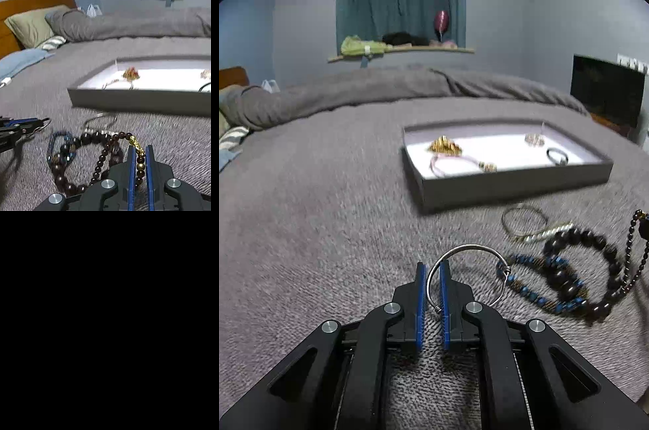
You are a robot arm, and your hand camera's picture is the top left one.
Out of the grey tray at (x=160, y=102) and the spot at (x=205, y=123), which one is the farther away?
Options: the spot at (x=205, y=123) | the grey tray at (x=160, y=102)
the grey tray at (x=160, y=102)
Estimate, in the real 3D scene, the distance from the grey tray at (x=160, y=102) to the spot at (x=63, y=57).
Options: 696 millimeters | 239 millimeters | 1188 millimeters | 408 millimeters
696 millimeters
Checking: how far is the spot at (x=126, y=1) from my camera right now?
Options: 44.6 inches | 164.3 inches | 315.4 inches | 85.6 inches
85.6 inches
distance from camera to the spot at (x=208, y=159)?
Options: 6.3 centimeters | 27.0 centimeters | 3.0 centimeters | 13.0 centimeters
13.0 centimeters
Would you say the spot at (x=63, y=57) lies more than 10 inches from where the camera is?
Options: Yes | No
Yes
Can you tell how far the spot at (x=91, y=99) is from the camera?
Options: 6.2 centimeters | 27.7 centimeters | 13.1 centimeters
27.7 centimeters
